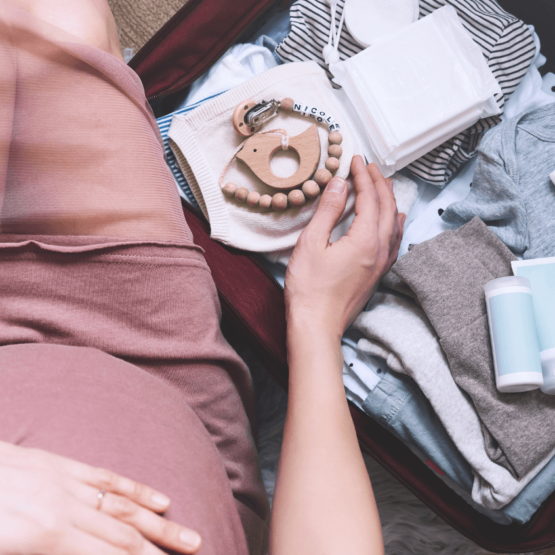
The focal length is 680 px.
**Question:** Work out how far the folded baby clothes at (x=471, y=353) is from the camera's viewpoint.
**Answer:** approximately 61.0 cm

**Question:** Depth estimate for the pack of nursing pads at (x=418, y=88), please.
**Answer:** approximately 68.2 cm

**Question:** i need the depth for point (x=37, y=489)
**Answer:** approximately 39.8 cm

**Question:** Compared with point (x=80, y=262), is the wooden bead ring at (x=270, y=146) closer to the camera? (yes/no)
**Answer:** no

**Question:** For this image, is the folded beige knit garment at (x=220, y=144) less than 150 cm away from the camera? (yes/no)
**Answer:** yes

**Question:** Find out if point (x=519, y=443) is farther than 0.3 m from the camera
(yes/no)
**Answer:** yes

